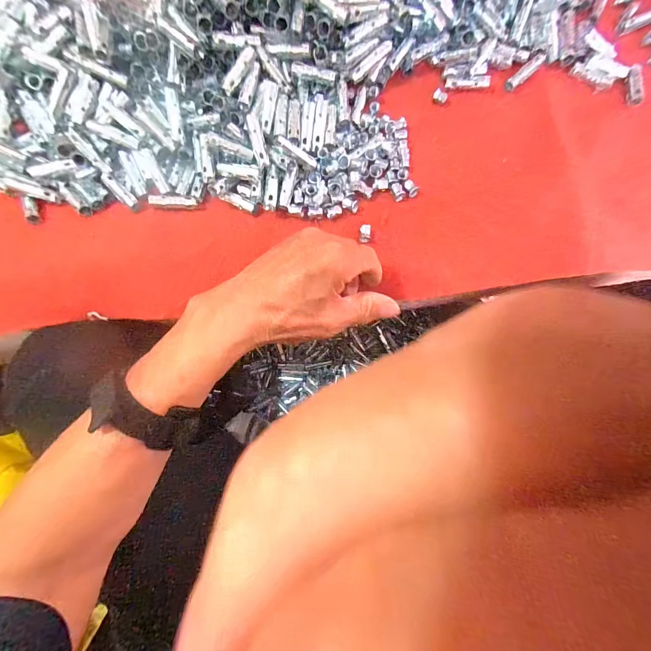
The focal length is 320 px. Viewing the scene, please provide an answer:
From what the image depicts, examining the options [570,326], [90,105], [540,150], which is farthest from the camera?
[570,326]

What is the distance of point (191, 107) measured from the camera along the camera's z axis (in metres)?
0.275

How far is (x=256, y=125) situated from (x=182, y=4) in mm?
104

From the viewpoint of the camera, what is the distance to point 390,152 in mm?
288

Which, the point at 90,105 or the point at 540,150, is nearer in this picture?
the point at 90,105

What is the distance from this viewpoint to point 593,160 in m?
0.290

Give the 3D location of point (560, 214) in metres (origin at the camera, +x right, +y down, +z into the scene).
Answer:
(0.209, -0.099, 0.284)

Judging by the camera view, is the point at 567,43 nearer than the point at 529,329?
Yes

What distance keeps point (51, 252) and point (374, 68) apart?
32.4 cm

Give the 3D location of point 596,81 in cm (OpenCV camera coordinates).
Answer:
(25.5, -22.9, 29.9)

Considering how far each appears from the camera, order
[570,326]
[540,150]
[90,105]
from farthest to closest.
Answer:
[570,326]
[540,150]
[90,105]

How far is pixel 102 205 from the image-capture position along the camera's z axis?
28.1cm

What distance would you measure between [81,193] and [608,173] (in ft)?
1.551

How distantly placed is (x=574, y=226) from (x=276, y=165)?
0.266 metres

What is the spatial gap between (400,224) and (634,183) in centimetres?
21.5

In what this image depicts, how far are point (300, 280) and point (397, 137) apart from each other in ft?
0.597

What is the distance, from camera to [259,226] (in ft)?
0.935

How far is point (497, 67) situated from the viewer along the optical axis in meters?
0.302

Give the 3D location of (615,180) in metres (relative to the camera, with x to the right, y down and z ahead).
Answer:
(0.262, -0.131, 0.288)

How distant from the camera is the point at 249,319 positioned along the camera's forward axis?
0.210 meters

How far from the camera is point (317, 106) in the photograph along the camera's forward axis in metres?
0.275

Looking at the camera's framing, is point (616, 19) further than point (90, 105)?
Yes

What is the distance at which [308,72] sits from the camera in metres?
0.281
